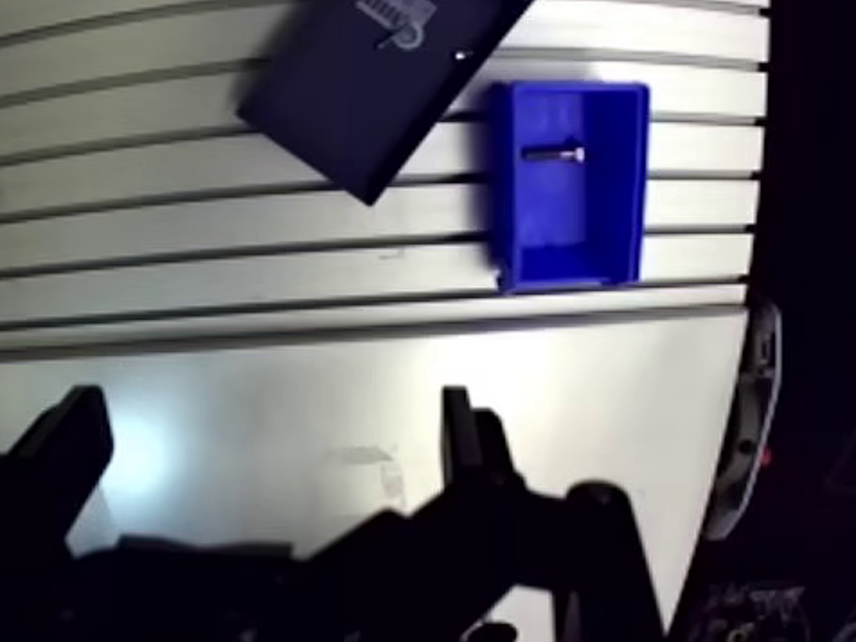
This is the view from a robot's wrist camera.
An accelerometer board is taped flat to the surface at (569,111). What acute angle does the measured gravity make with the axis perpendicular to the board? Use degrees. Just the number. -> 3
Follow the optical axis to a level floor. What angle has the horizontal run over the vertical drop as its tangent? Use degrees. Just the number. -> 23
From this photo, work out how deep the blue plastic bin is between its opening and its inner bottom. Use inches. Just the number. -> 3
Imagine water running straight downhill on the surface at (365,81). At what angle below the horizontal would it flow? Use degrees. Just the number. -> 2
